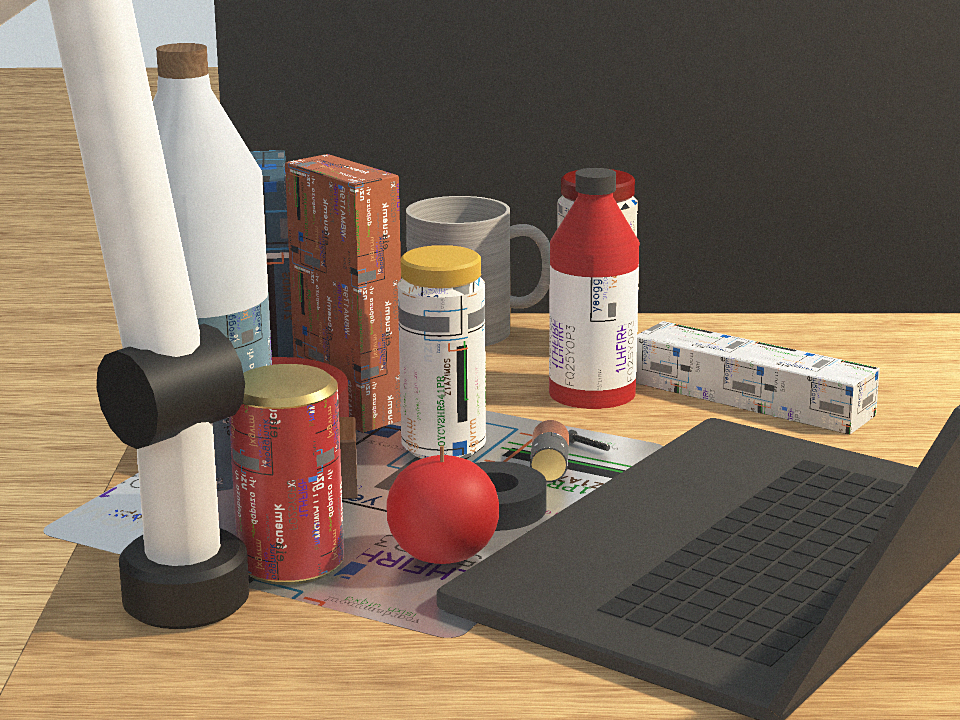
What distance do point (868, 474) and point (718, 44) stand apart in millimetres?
657

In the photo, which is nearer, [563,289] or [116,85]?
[116,85]

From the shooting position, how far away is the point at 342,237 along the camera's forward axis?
1.278 meters

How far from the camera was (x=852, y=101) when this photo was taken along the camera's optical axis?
5.776 feet

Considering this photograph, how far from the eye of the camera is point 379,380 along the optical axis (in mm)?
1313

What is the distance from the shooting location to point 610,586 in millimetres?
1062

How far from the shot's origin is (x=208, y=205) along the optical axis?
106.4 cm

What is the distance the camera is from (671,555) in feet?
3.602

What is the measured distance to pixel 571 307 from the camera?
1.336 m

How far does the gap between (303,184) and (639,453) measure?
12.21 inches

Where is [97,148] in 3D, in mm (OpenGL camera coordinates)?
(-208, 115, -978)

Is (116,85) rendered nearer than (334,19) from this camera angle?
Yes

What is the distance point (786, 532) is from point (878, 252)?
750 mm

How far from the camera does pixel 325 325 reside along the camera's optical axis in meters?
1.321

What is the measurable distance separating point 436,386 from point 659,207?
622 mm

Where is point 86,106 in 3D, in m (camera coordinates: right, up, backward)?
(-0.214, 0.138, -0.975)

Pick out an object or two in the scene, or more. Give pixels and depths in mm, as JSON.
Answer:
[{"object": "box", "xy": [347, 278], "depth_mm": 1285}, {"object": "laptop", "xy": [727, 564], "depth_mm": 1088}]

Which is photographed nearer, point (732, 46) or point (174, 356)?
point (174, 356)
